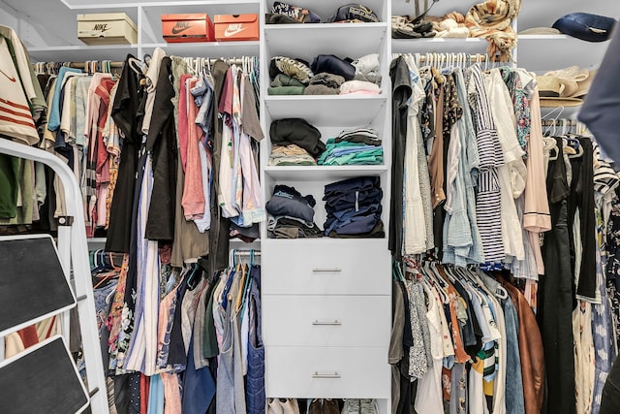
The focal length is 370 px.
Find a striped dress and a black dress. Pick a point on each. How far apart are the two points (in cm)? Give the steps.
Striped dress: at (486, 168), depth: about 187.7 cm
Black dress: at (127, 157), depth: about 194.5 cm
Offset across the image: about 183.7 cm
Depth offset = 194.5 - 187.7 = 6.8 cm
Straight-line distance = sqrt(offset across the image^2 + depth offset^2) = sqrt(183.7^2 + 6.8^2) = 183.8 cm
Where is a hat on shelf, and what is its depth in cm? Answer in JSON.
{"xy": [585, 26], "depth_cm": 197.8}
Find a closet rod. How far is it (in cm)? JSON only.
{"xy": [81, 64], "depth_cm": 214.0}
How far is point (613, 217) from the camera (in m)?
1.97
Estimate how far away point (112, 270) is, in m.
2.26
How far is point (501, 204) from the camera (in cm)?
190.7
